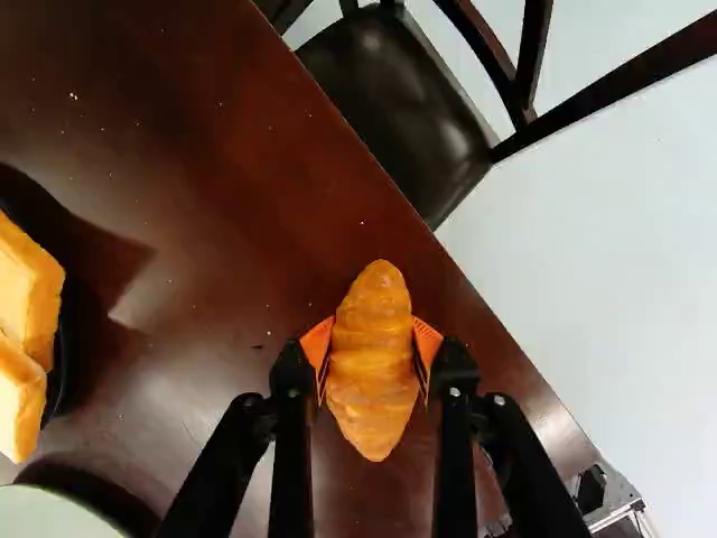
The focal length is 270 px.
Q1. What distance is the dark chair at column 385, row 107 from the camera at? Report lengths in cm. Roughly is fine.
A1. 46 cm

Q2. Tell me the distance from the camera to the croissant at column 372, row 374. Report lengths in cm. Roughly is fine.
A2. 16 cm

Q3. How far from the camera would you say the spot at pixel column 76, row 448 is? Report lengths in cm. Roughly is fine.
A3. 24 cm

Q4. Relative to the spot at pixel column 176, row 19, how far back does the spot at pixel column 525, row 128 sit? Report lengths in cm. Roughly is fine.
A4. 20 cm

